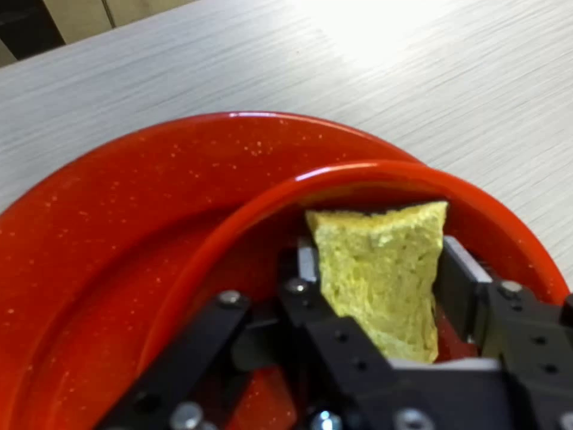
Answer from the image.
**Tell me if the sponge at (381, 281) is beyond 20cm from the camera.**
no

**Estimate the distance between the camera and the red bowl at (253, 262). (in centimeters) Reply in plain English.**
Relative to the camera, the red bowl at (253, 262) sits at a depth of 16.9cm.

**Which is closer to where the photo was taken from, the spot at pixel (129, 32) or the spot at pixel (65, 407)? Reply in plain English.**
Of the spot at pixel (129, 32) and the spot at pixel (65, 407), the shallower in depth is the spot at pixel (65, 407).

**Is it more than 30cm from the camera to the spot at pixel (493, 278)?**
no

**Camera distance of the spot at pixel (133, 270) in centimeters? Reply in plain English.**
The distance between the lens and the spot at pixel (133, 270) is 16.4cm.

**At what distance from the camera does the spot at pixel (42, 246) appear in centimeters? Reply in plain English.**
The camera's distance to the spot at pixel (42, 246) comes out to 15.2cm.

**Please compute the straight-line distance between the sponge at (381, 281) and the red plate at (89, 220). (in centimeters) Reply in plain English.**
The sponge at (381, 281) and the red plate at (89, 220) sit about 10.5cm from each other.

